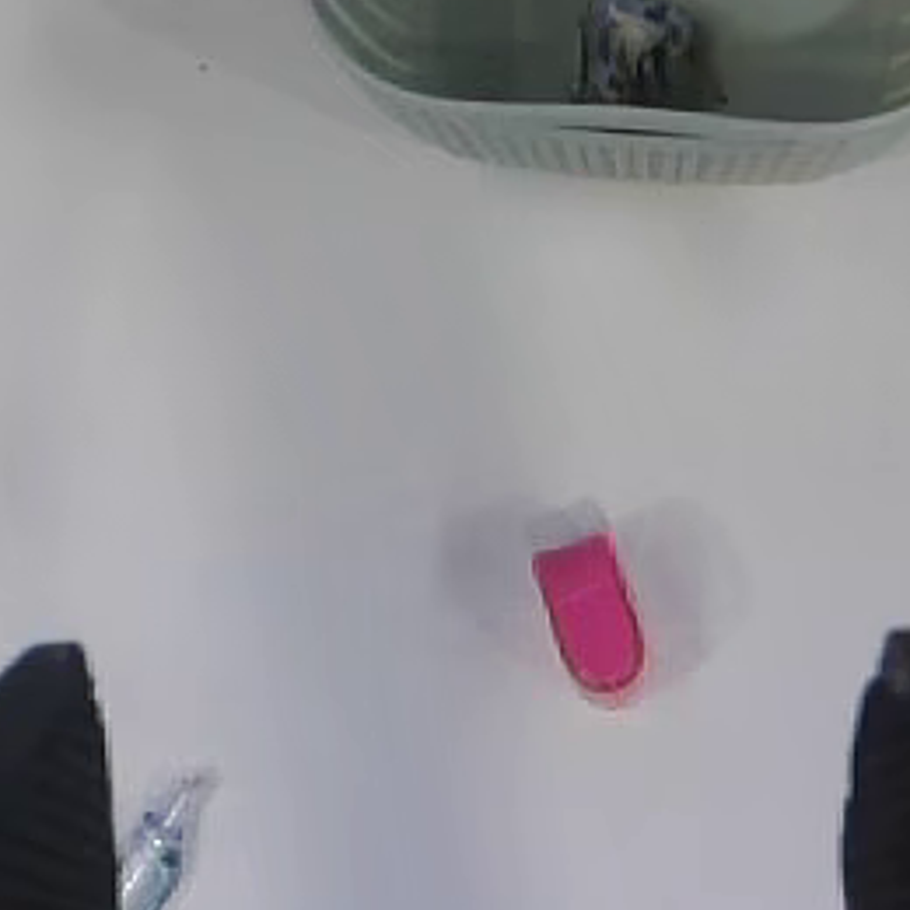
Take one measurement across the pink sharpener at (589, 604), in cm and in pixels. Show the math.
Physical size ≈ 3.7 cm
Edges: (570, 546), (621, 698)
Size in pixels = √((621 - 570)² + (698 - 546)²) = 160 px
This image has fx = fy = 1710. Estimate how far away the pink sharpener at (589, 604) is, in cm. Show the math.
Depth = focal length · physical size / size in pixels = 1710 · 3.7 / 160 = 39.5 cm
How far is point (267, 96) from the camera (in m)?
0.455
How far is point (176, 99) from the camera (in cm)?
45.8
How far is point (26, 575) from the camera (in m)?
0.438
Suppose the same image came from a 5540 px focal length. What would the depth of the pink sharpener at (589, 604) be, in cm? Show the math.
Depth = focal length · physical size / size in pixels = 5540 · 3.7 / 160 = 128.1 cm
